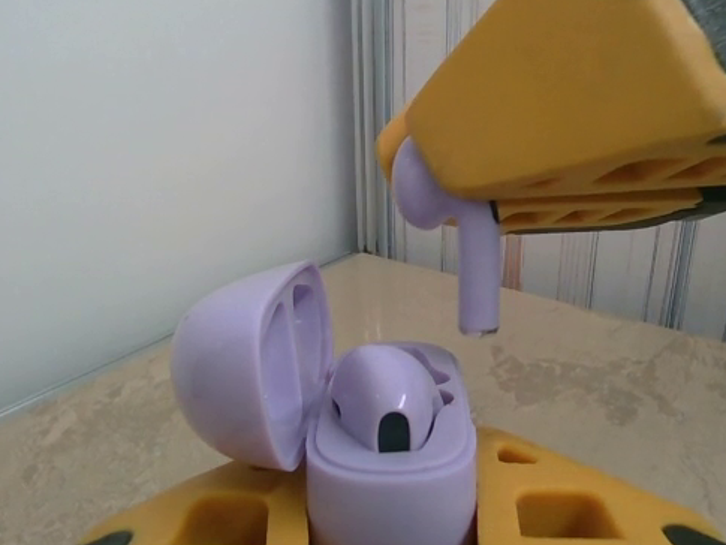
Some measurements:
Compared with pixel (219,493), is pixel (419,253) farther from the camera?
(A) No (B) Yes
B
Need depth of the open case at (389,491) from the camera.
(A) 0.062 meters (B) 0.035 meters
A
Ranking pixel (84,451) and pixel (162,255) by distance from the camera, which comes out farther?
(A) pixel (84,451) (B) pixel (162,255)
B
